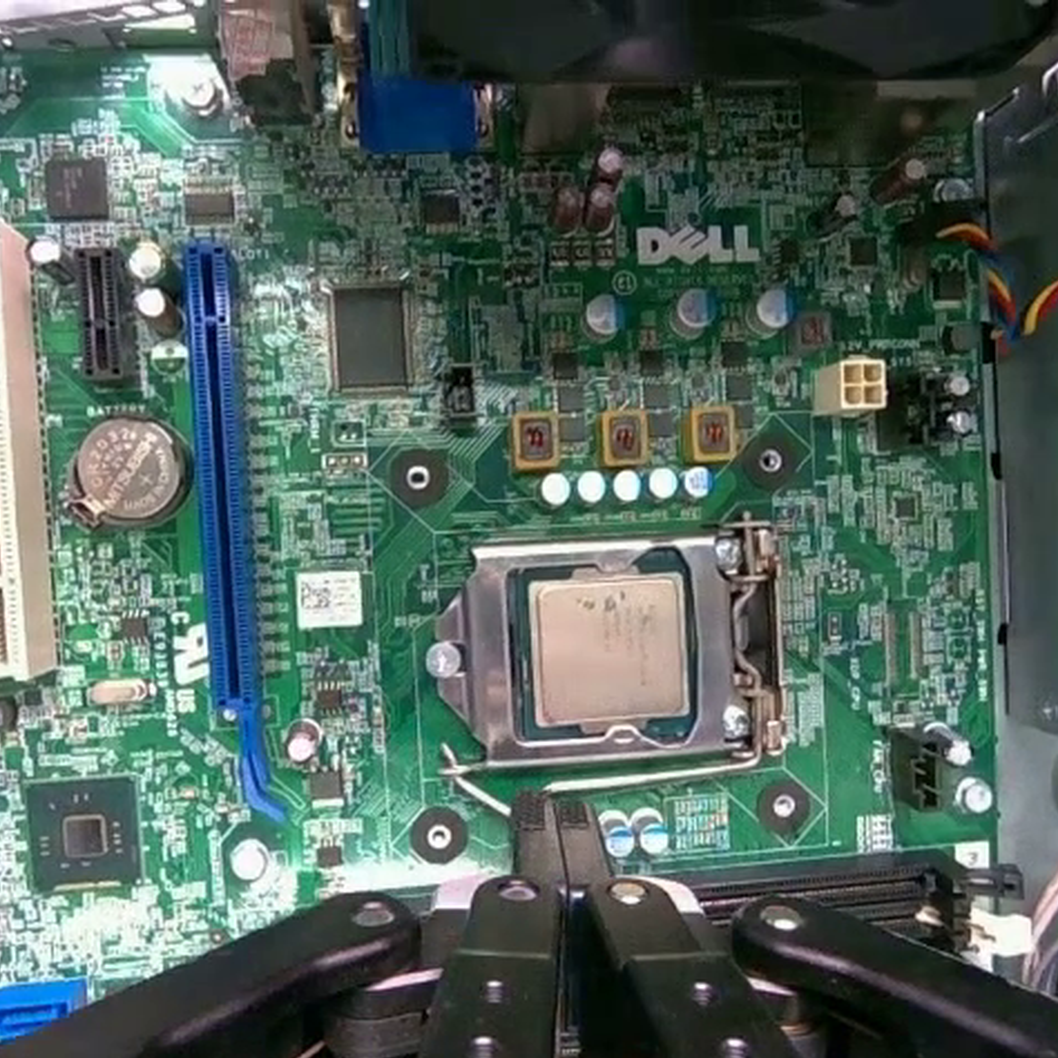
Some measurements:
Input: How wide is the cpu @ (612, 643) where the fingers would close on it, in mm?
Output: 32 mm
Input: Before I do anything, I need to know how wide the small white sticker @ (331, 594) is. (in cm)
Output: 1.3 cm
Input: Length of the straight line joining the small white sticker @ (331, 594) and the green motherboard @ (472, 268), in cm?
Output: 7.4 cm
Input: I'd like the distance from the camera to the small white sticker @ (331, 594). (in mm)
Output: 183 mm
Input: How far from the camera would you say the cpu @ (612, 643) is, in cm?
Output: 18.4 cm
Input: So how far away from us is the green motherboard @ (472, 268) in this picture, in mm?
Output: 184 mm
